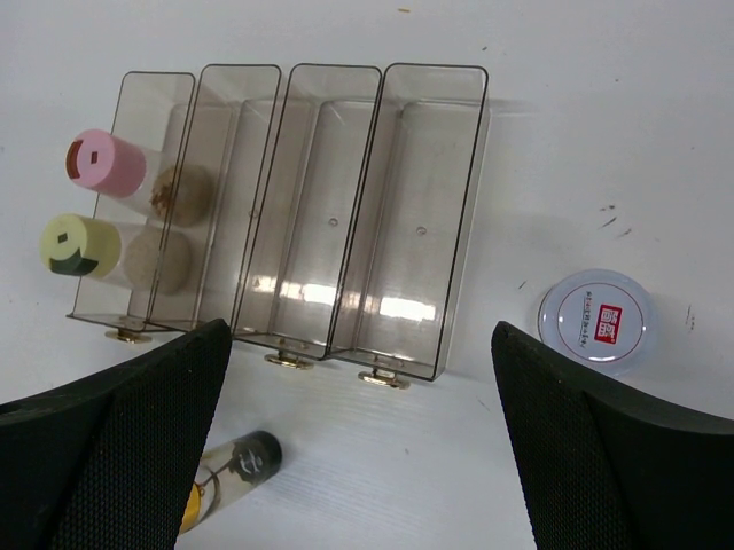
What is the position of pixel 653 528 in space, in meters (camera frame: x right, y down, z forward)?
(0.041, 0.038, 0.066)

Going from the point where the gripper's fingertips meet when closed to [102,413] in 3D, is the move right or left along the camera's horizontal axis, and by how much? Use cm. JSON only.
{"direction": "left", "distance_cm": 4.4}

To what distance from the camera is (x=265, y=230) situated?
16.36 inches

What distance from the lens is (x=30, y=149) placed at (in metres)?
0.506

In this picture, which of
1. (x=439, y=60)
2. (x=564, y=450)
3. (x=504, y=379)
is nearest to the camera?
(x=564, y=450)

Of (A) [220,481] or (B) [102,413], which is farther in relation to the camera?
(A) [220,481]

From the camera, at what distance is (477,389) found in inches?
13.80

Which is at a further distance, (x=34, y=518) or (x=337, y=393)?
(x=337, y=393)

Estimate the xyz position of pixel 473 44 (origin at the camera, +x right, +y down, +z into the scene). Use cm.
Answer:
(8.2, -19.6, 38.5)

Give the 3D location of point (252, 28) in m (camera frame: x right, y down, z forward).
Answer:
(-0.125, -0.244, 0.447)

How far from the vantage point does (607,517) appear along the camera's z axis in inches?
2.92

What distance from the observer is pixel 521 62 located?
0.372m

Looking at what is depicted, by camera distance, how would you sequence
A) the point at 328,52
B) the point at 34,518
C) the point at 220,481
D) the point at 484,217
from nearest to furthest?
1. the point at 34,518
2. the point at 220,481
3. the point at 484,217
4. the point at 328,52

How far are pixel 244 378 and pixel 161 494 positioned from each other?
31.2 centimetres

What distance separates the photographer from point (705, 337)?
314 mm

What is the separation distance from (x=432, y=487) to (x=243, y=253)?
0.852 ft

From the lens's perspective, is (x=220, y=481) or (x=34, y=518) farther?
(x=220, y=481)

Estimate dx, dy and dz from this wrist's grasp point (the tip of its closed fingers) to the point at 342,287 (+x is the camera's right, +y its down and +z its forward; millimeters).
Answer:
(-21, -7, 195)

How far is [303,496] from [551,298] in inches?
10.48

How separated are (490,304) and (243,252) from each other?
0.745ft

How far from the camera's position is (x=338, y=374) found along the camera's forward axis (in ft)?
1.253

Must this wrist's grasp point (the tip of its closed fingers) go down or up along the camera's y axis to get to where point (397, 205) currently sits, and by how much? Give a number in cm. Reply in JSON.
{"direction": "up", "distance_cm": 7.6}

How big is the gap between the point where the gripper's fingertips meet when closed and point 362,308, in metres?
0.234

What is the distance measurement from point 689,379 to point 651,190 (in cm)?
13.9

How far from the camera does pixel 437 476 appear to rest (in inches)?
13.79

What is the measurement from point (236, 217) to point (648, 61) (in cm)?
37.0

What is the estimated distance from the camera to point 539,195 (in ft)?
1.166
